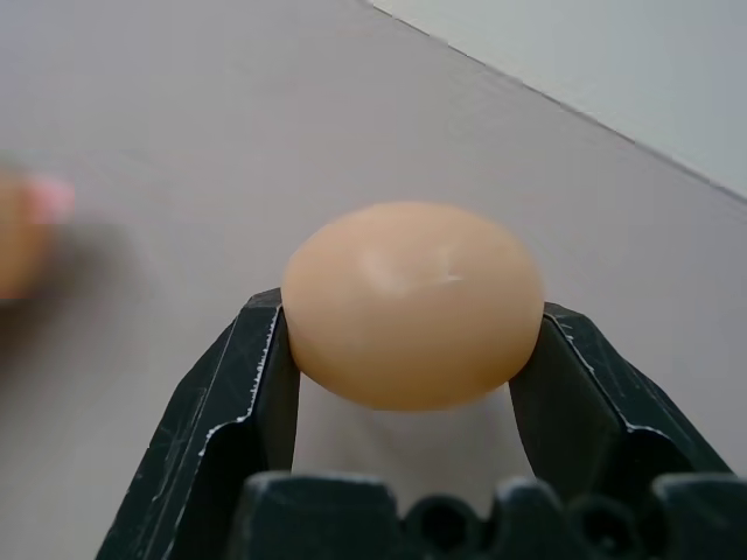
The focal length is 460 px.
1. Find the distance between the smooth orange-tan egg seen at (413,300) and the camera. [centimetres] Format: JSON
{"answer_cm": 7.1}
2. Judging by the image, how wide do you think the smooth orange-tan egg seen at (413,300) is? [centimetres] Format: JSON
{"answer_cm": 4.4}
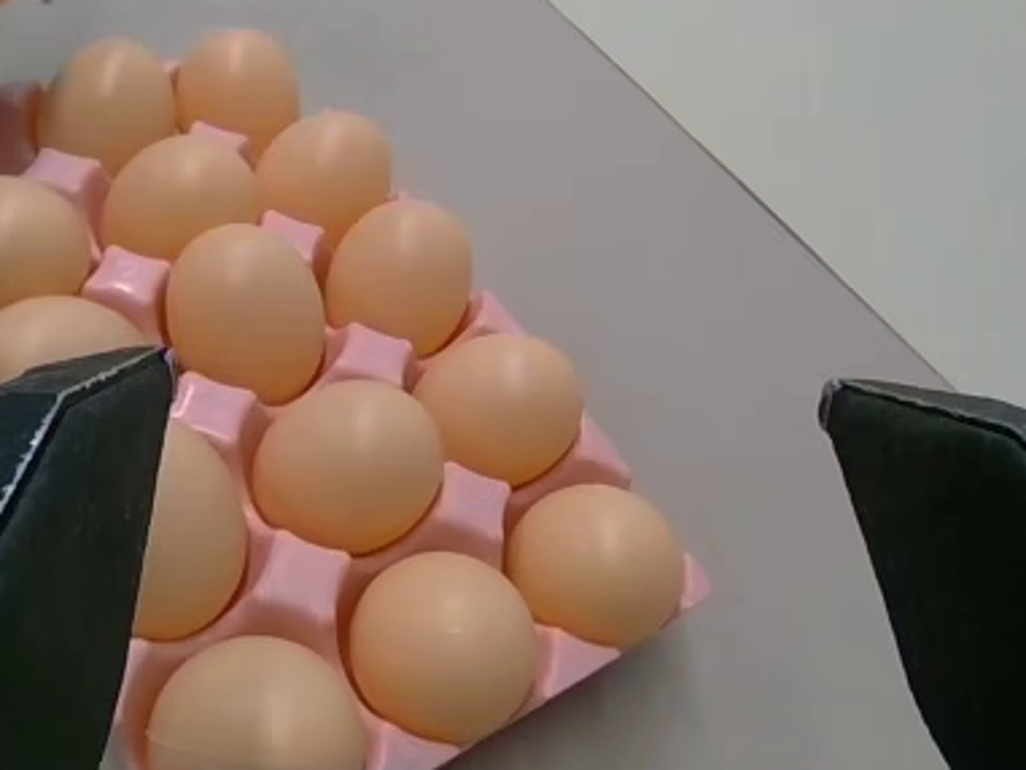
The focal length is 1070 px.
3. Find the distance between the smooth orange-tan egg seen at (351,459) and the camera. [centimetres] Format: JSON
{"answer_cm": 23.6}
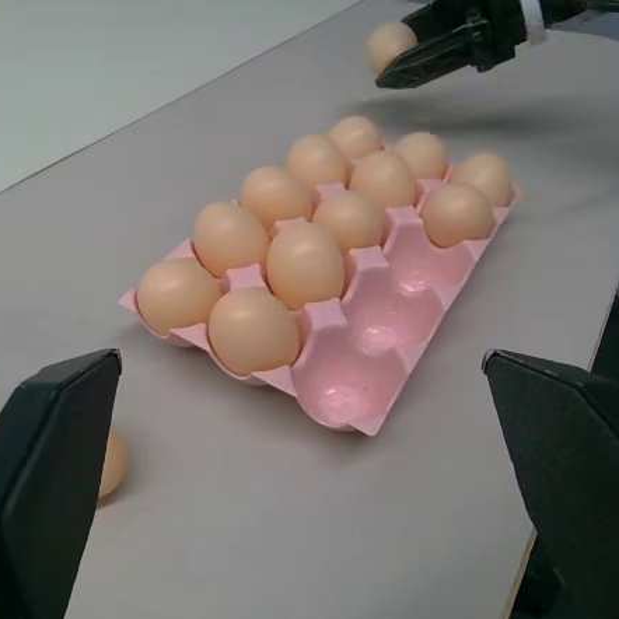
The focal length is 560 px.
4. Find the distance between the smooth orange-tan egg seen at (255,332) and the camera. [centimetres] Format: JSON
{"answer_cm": 23.2}
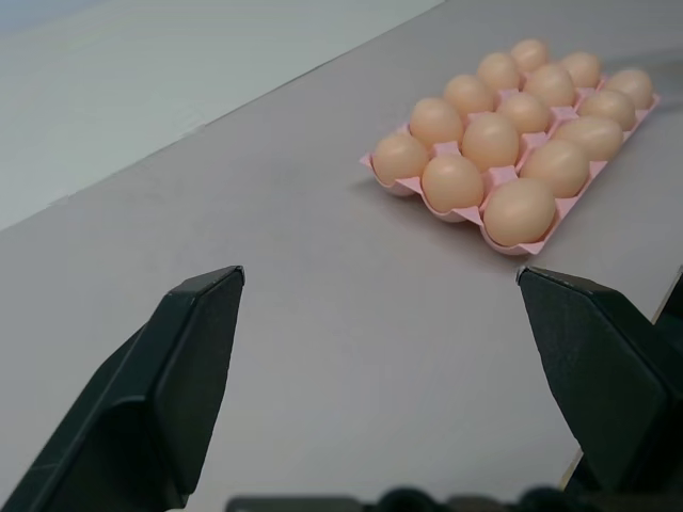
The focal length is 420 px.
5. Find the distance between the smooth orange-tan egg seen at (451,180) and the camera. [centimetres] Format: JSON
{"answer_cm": 26.3}
